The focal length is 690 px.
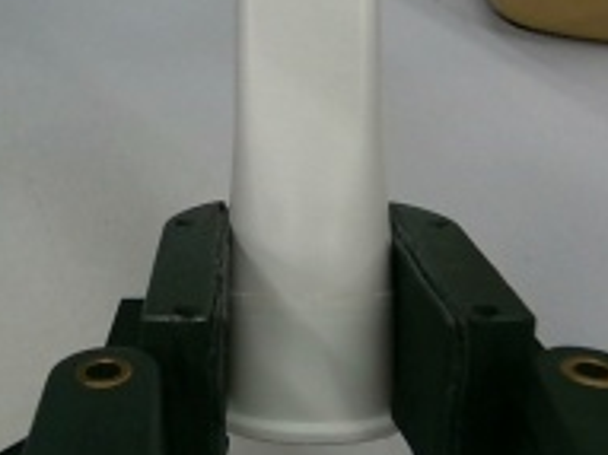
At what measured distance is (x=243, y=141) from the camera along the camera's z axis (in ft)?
0.253

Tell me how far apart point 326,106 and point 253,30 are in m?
0.012

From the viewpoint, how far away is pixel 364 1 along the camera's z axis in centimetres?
7.7

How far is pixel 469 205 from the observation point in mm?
191

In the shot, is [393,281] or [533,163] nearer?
[393,281]

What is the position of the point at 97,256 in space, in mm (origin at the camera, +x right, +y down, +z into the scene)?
(-53, 7, 174)

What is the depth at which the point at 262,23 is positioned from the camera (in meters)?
0.075

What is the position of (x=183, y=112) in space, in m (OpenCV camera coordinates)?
(-0.037, -0.035, 0.208)

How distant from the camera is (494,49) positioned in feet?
0.764

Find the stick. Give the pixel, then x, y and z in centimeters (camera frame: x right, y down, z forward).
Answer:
(307,122), at (0.0, -1.2, 7.6)

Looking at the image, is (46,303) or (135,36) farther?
(135,36)

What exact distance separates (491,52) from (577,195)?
0.204 feet

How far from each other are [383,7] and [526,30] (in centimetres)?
4.9

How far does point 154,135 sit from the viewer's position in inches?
7.93

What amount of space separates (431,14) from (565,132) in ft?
0.214

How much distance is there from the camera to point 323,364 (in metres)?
0.082

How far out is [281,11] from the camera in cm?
7.5
